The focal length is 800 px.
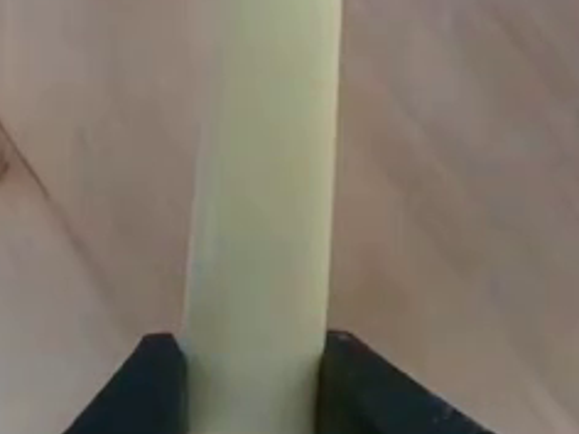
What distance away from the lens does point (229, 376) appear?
100 millimetres

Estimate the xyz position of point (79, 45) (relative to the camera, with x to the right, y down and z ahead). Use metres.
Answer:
(-0.032, -0.026, 0.120)

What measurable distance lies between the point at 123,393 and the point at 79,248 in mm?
48

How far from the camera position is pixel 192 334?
0.101 meters

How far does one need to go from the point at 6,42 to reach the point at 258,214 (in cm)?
5.3

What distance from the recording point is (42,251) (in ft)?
0.417

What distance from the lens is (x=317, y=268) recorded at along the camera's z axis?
103 millimetres

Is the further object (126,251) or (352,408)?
(126,251)

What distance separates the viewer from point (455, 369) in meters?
0.116

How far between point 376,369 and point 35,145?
6.6 cm

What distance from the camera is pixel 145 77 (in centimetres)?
11.9

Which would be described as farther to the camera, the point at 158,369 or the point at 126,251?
the point at 126,251

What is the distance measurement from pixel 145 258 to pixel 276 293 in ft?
0.100

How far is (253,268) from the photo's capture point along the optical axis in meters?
0.101

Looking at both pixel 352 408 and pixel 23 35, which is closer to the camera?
pixel 352 408

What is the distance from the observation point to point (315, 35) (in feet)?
0.341

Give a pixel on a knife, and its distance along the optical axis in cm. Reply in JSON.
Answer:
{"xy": [263, 172], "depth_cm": 10.3}

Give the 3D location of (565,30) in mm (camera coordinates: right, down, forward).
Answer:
(34, -24, 107)
